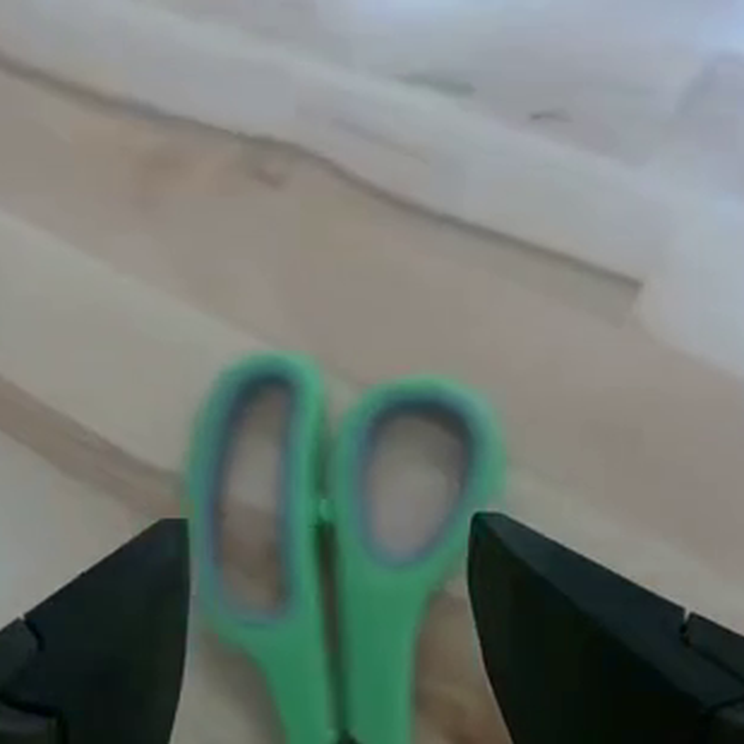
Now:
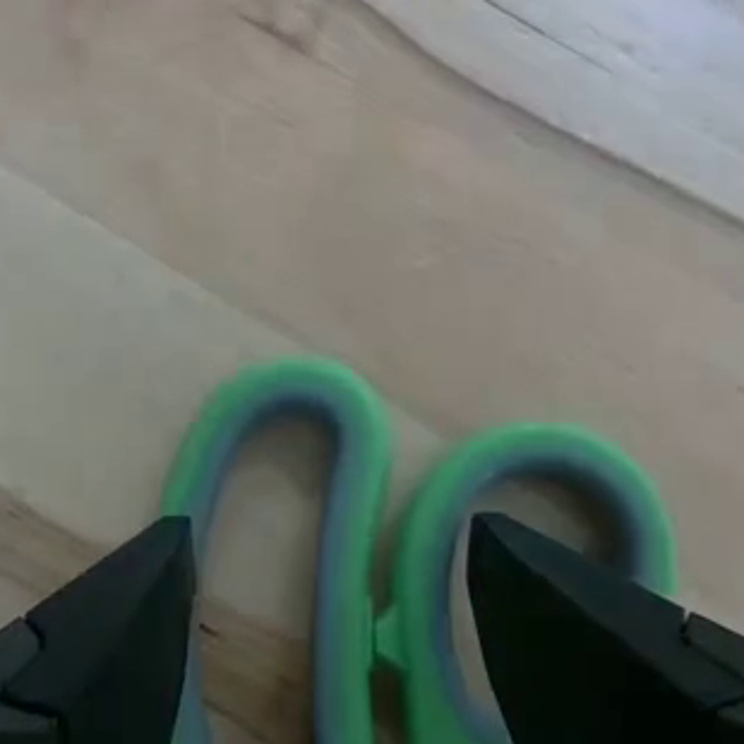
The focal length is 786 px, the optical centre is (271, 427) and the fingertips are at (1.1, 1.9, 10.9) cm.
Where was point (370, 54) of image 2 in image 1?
[322, 183]
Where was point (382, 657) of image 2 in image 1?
[323, 519]
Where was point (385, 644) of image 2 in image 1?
[324, 513]
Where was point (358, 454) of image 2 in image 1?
[302, 401]
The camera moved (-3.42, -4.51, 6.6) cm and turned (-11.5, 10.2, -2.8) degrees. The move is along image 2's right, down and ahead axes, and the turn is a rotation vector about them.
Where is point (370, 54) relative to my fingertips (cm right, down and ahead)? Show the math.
Match in image 1: (322, 183)
Lens distortion: small
With the camera's turn undone = (322, 183) rotated by (11.5, -10.2, 2.8) degrees = (197, -6)
Shift in x = 197 - 370 = -173 px
Pixels from centre = 197 - 271 = -74 px
Depth = (focal length · move right - pixels from centre · move ahead) / shift = (786 · (-3.42) - (-74) · 6.6) / (-173) = (-2688.12 - (-488.4)) / (-173) = -2199.72 / (-173) = 12.7 cm
Right of the camera = (x - centre x) · depth / focal length = (370 - 271) · 12.7 / 786 = 1.6 cm
Down from the camera = (y - centre y) · depth / focal length = (54 - 427) · 12.7 / 786 = -6.0 cm
Offset = (right, down, depth) - fingertips = (1.6, -6.0, 12.7) - (1.1, 1.9, 10.9) = (0.5, -7.9, 1.8) cm
Is that point where the fingertips would close? no
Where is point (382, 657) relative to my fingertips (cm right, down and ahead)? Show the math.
Match in image 1: (323, 519)
Lens distortion: small
With the camera's turn undone = (323, 519) rotated by (11.5, -10.2, 2.8) degrees = (182, 359)
Shift in y = 359 - 657 = -298 px
Pixels from centre = 359 - 427 = -68 px
Depth = (focal length · move down - pixels from centre · move ahead) / shift = (786 · (-4.51) - (-68) · 6.6) / (-298) = (-3544.86 - (-448.8)) / (-298) = -3096.06 / (-298) = 10.4 cm
Right of the camera = (x - centre x) · depth / focal length = (382 - 271) · 10.4 / 786 = 1.5 cm
Down from the camera = (y - centre y) · depth / focal length = (657 - 427) · 10.4 / 786 = 3.0 cm
Offset = (right, down, depth) - fingertips = (1.5, 3.0, 10.4) - (1.1, 1.9, 10.9) = (0.4, 1.1, -0.5) cm
Is that point where the fingertips would close? yes
